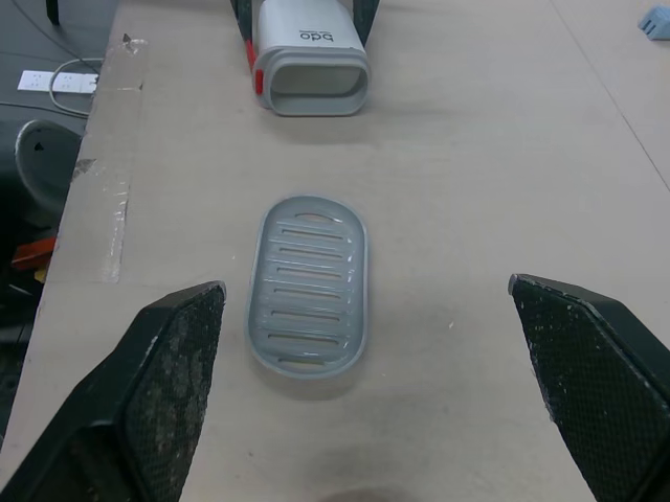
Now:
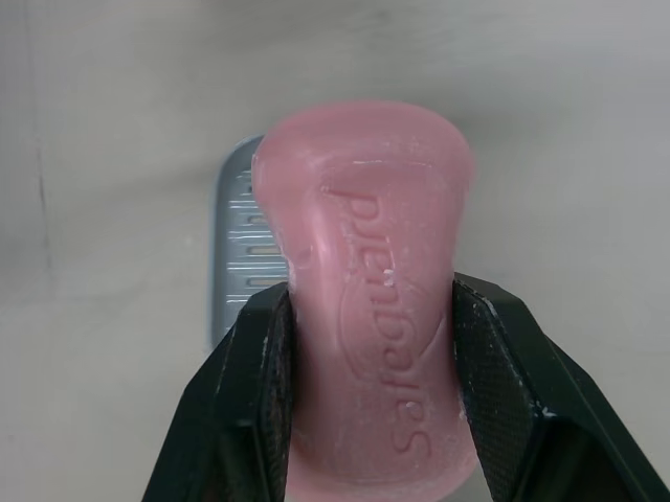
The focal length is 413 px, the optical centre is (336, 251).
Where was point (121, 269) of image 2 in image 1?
[180, 270]
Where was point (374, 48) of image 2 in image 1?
[372, 165]
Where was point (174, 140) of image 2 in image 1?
[231, 195]
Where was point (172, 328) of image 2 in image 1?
hidden
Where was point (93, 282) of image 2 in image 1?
[156, 276]
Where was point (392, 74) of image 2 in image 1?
[383, 182]
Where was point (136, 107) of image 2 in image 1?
[206, 171]
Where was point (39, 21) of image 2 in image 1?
[146, 110]
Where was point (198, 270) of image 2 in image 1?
[239, 279]
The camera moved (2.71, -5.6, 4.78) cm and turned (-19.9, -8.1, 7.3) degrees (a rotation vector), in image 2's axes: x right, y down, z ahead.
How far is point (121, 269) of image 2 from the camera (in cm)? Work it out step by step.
Same point in image 1: (180, 270)
Lens distortion: small
Without the rotation = (180, 270) rotated by (19.9, 8.1, -7.3) degrees = (234, 142)
Shift in y = 142 − 269 = -127 px
Pixels from centre = 142 − 251 = -109 px
Depth = (focal length × move down − pixels from centre × move ahead) ÷ shift = (413 × (-5.6) − (-109) × 4.78) ÷ (-127) = (-2312.8 − (-521.02)) ÷ (-127) = -1791.78 ÷ (-127) = 14.1 cm
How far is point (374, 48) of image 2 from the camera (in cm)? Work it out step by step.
Same point in image 1: (372, 165)
Lens distortion: small
Without the rotation = (372, 165) rotated by (19.9, 8.1, -7.3) degrees = (419, -17)
Shift in y = -17 − 48 = -65 px
Pixels from centre = -17 − 251 = -268 px
Depth = (focal length × move down − pixels from centre × move ahead) ÷ shift = (413 × (-5.6) − (-268) × 4.78) ÷ (-65) = (-2312.8 − (-1281.04)) ÷ (-65) = -1031.76 ÷ (-65) = 15.9 cm
